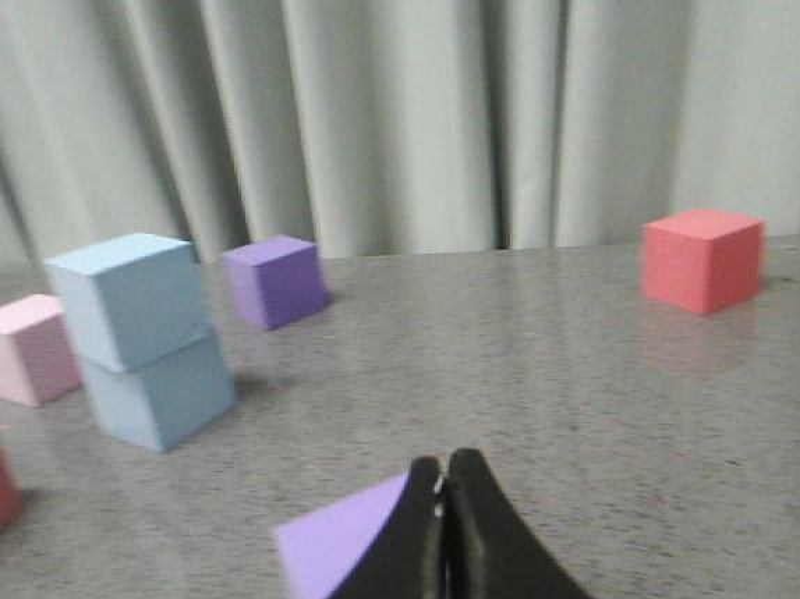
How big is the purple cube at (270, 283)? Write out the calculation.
Real span ≈ 7.9 cm
Opposite edges: (233, 295), (319, 268)
Span in the image = √((319 - 233)² + (295 - 268)²) = 90 px
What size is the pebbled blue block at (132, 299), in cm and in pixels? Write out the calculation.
Real span ≈ 8.1 cm
Opposite edges: (65, 322), (198, 278)
Span in the image = √((198 - 65)² + (322 - 278)²) = 140 px
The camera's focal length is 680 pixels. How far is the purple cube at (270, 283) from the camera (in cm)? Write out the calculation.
Depth = focal length × real span / span in the image = 680 × 7.9 / 90 = 59.7 cm
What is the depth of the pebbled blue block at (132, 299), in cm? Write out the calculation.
Depth = focal length × real span / span in the image = 680 × 8.1 / 140 = 39.3 cm
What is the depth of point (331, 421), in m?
0.436
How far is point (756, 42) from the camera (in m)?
0.609
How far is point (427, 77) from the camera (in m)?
0.661
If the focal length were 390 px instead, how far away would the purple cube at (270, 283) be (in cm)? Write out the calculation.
Depth = focal length × real span / span in the image = 390 × 7.9 / 90 = 34.2 cm
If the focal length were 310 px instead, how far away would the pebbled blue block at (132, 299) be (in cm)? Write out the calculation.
Depth = focal length × real span / span in the image = 310 × 8.1 / 140 = 17.9 cm
